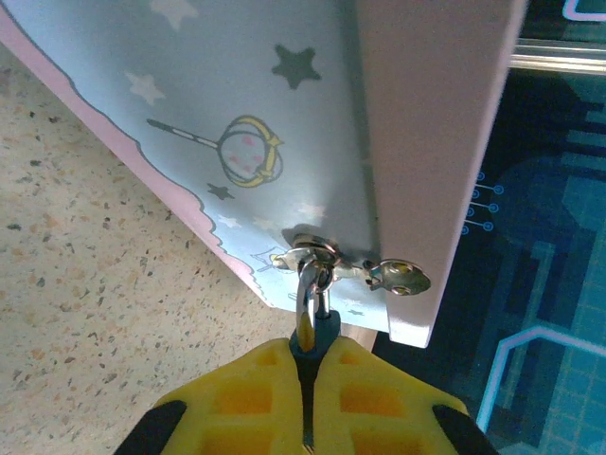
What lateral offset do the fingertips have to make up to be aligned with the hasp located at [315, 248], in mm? 2 to the right
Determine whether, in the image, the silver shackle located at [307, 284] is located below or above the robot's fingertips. above
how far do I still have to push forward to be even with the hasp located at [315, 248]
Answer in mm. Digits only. 15
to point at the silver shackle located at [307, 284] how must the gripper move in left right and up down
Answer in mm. 0 to the left, 21 up
